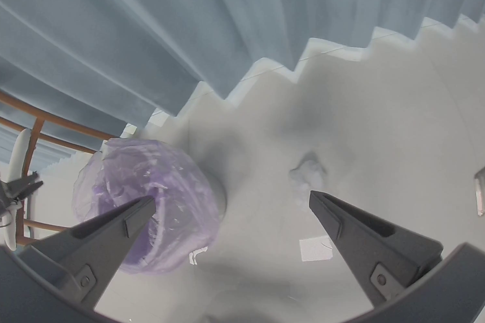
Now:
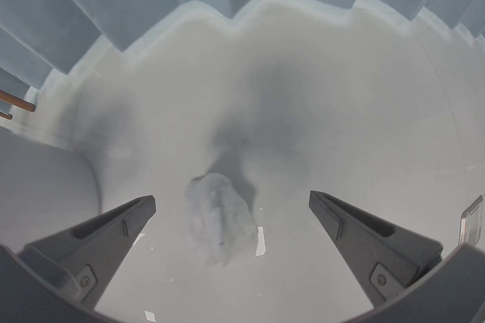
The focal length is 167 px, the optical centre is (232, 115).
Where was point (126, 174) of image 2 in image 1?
[244, 176]
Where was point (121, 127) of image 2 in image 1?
[233, 147]
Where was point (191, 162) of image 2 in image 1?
[288, 161]
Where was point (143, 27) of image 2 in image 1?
[235, 81]
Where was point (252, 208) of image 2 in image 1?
[327, 180]
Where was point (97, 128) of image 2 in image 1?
[212, 151]
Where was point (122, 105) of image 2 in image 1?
[230, 134]
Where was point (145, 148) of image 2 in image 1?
[255, 158]
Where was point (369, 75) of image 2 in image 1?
[385, 91]
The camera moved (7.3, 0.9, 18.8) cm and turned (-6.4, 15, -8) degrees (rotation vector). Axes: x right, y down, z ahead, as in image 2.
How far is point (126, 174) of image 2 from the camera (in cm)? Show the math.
In image 1: (244, 176)
Lens distortion: too large to triangulate
Estimated depth ≈ 23.7 cm
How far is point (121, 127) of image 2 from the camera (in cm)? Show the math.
In image 1: (233, 147)
Lens distortion: too large to triangulate
Estimated depth ≈ 26.9 cm
